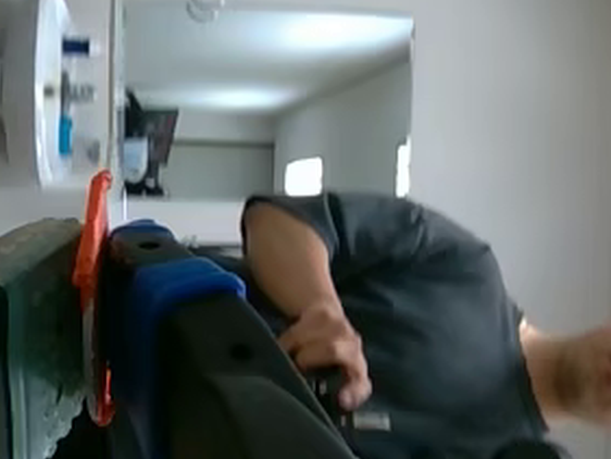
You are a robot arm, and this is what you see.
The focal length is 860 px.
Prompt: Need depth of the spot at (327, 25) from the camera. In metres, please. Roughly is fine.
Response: approximately 2.8 m

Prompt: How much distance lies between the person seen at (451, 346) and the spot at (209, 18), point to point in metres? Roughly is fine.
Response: approximately 1.9 m

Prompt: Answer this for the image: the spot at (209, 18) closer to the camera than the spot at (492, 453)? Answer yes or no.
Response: no

